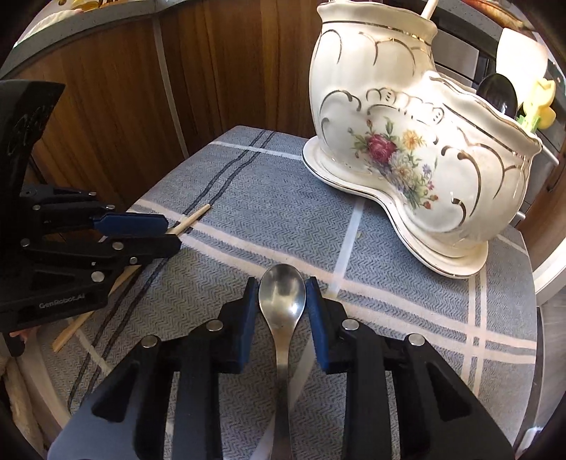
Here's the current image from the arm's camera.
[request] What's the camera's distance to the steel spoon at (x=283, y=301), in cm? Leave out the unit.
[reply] 11.4
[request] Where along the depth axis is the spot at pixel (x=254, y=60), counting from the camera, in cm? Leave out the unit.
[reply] 33.1
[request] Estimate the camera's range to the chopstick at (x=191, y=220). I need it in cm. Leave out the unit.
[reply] 16.3
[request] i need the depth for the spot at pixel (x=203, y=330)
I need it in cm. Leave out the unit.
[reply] 7.3
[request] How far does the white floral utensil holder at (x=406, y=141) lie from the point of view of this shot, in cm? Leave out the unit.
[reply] 9.6
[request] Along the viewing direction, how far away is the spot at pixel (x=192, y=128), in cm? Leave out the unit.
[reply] 49.4
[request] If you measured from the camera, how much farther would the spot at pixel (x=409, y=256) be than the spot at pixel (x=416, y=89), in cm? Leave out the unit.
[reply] 5.8
